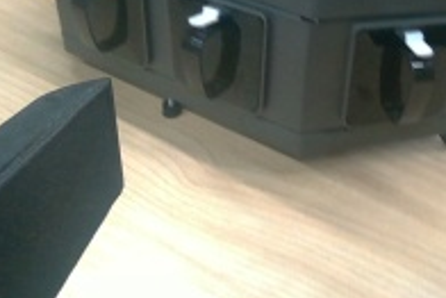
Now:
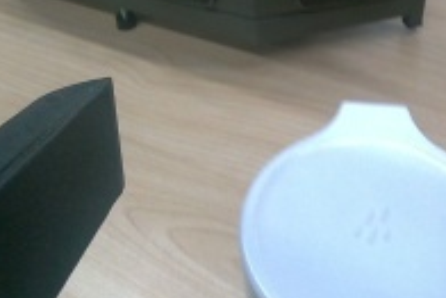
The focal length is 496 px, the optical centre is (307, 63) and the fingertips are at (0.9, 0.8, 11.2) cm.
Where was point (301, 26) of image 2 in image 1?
[343, 140]
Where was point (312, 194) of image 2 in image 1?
out of view
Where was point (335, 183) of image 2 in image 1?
out of view
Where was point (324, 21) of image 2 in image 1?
[366, 137]
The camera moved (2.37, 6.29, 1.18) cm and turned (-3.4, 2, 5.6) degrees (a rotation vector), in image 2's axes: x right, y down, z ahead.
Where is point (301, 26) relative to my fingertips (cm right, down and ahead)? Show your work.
Match in image 1: (343, 140)
Lens distortion: small
Corrected for the turn = (343, 140) rotated by (3.4, -2, -5.6) degrees = (331, 107)
Parallax in y = 107 - 26 = 81 px
Pixels from centre = 107 - 63 = 44 px
Depth = (focal length × move down - pixels from centre × move ahead) / parallax = (496 × 6.29 - 44 × 1.18) / 81 = (3119.84 - 51.92) / 81 = 3067.92 / 81 = 37.9 cm
Right of the camera = (x - centre x) × depth / focal length = (301 - 307) × 37.9 / 496 = -0.5 cm
Down from the camera = (y - centre y) × depth / focal length = (26 - 63) × 37.9 / 496 = -2.8 cm
Offset = (right, down, depth) - fingertips = (-0.5, -2.8, 37.9) - (0.9, 0.8, 11.2) = (-1.4, -3.6, 26.7) cm
Would closing now pinch that exact spot? no
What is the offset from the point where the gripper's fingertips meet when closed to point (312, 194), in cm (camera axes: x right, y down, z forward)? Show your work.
Match in image 1: out of view, so can't triangulate
Depth by eye ≈ 12.1 cm
Right of the camera = (x - centre x) × depth / focal length = (312 - 307) × 12.1 / 496 = 0.1 cm
Down from the camera = (y - centre y) × depth / focal length = (194 - 63) × 12.1 / 496 = 3.2 cm
Offset = (right, down, depth) - fingertips = (0.1, 3.2, 12.1) - (0.9, 0.8, 11.2) = (-0.8, 2.4, 0.9) cm
Would closing now pinch that exact spot? no
